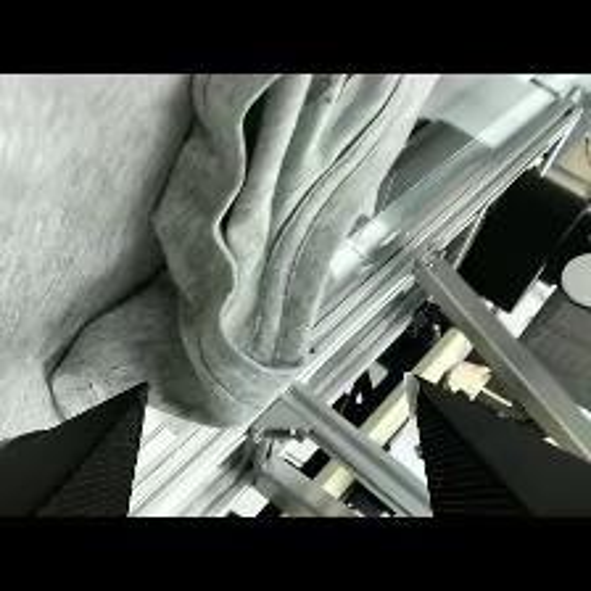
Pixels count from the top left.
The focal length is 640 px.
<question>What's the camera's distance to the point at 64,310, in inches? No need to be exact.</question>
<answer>8 inches</answer>
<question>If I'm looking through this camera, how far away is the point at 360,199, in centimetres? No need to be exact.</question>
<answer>21 centimetres</answer>
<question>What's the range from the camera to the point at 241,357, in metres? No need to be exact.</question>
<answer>0.20 metres</answer>
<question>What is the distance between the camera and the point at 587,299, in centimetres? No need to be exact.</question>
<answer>60 centimetres</answer>
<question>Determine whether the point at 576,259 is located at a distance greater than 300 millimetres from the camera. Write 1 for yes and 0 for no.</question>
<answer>1</answer>
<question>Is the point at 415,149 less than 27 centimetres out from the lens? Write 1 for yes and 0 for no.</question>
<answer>0</answer>
